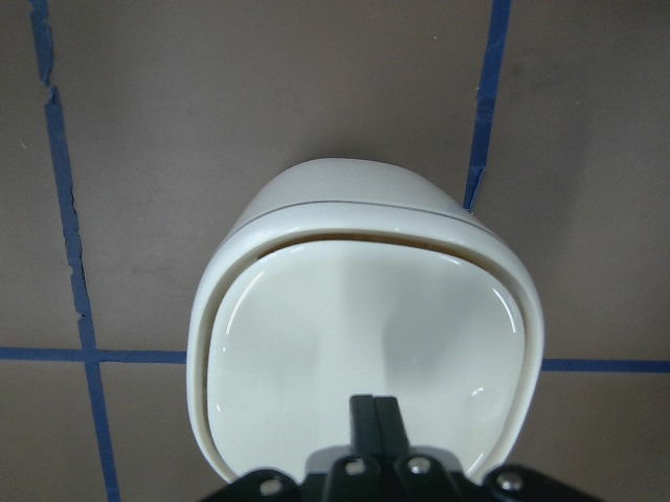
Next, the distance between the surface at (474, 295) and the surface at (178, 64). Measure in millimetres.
201

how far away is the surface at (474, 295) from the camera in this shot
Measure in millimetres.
162

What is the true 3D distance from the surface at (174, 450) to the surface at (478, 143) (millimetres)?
301

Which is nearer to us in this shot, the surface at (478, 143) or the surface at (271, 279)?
surface at (271, 279)

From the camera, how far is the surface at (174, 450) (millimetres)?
355

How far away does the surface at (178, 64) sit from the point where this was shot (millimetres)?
260

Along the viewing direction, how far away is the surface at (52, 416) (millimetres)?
343

